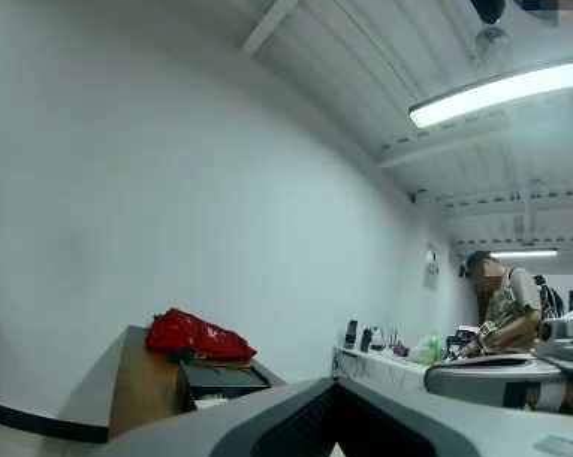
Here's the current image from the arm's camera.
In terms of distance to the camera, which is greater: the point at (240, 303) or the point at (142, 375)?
the point at (240, 303)
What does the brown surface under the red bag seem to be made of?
It seems to be made of wood.
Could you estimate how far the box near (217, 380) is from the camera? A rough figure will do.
~0.5 metres
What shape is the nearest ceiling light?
It is a long, narrow strip.
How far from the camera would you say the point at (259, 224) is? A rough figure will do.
~1.5 metres
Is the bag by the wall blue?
No, it's red.
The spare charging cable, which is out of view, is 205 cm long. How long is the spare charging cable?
205 cm
